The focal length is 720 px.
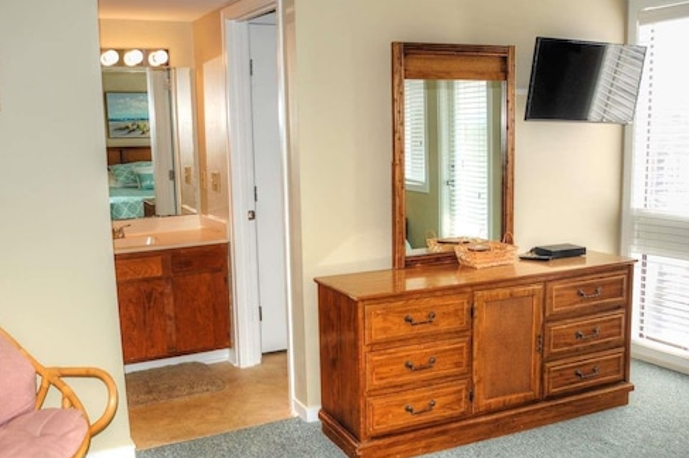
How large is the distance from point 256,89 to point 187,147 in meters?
0.79

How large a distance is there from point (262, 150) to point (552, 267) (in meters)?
1.96

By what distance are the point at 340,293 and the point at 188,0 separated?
78.2 inches

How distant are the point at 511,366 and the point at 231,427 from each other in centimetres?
145

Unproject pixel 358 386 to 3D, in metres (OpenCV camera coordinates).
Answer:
(0.06, 0.70, 3.18)

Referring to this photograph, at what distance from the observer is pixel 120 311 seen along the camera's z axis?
4.35 m

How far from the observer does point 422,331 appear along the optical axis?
10.7 feet

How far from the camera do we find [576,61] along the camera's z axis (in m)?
3.95

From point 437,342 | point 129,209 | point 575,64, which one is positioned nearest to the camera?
point 437,342

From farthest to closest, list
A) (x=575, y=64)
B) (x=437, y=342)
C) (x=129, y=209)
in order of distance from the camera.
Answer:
(x=129, y=209)
(x=575, y=64)
(x=437, y=342)

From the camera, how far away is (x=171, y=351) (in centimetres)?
456

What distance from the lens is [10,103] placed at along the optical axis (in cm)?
295

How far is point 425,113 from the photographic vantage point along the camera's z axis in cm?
369

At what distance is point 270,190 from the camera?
466cm

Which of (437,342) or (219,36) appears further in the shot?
(219,36)

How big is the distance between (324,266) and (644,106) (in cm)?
228

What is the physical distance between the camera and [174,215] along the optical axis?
16.5ft

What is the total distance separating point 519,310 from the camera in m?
3.50

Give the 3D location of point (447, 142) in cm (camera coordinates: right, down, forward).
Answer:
(54, -45, 377)

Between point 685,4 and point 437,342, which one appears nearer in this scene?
point 437,342

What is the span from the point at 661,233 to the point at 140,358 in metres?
3.28

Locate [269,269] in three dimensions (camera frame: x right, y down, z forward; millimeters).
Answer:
(-494, 266, 4741)
